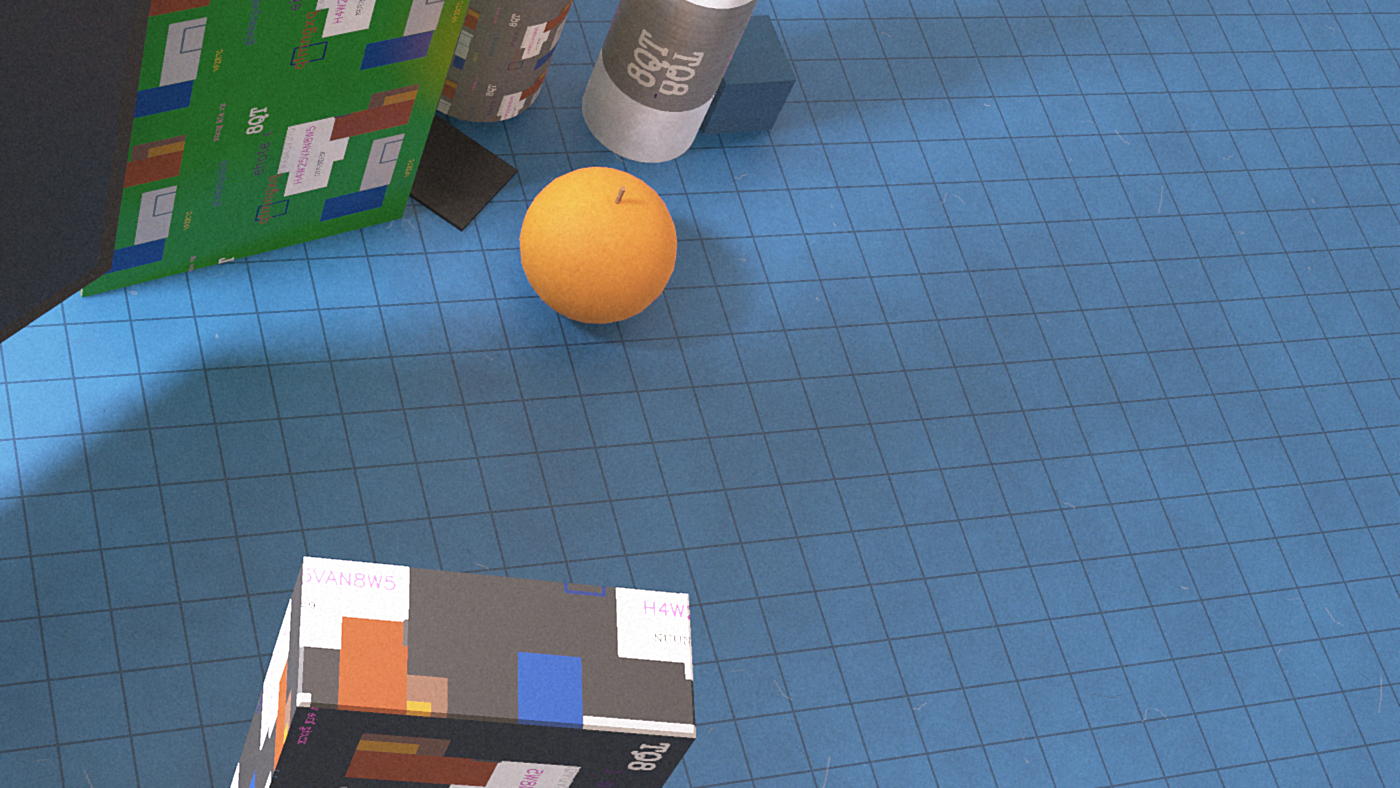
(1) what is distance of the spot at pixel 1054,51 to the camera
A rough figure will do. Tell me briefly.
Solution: 128 cm or so.
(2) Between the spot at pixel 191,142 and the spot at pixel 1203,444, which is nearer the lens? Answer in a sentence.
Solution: The spot at pixel 191,142 is the nearer one.
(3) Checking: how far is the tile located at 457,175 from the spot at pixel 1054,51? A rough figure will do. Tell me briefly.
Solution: Straight line: 37 cm.
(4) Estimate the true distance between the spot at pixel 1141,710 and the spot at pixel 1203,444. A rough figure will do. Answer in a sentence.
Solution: It's about 16 cm.
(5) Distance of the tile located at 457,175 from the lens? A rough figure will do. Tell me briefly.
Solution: About 110 cm.
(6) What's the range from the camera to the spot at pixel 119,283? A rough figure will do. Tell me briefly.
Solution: Approximately 101 cm.
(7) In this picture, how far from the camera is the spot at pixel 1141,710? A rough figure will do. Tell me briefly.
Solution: 105 cm, roughly.
